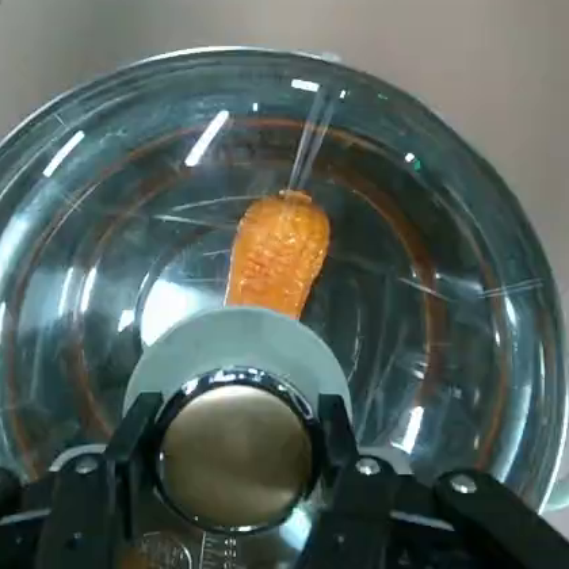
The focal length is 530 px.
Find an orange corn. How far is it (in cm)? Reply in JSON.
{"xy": [281, 252], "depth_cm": 23.6}
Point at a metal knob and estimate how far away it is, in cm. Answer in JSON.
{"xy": [239, 450], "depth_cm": 12.5}
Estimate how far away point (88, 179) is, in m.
0.200
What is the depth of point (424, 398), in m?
0.215
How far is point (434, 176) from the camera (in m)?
0.194
